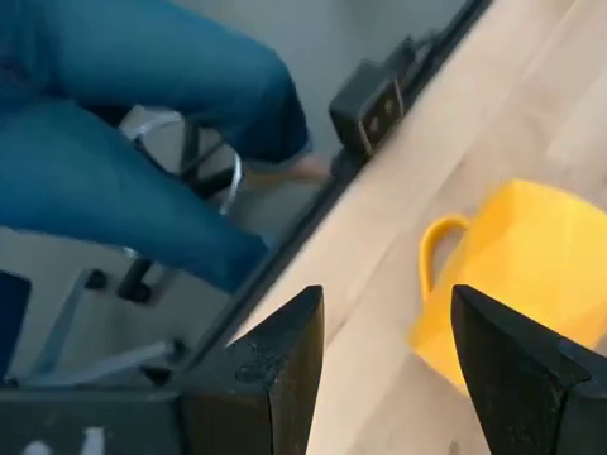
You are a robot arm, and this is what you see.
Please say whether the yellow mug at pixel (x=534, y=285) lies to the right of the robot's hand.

yes

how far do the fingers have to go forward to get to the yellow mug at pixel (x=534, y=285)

Approx. 0.061 meters.

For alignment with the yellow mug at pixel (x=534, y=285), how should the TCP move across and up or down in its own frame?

Right by 0.065 meters / down by 0.029 meters.

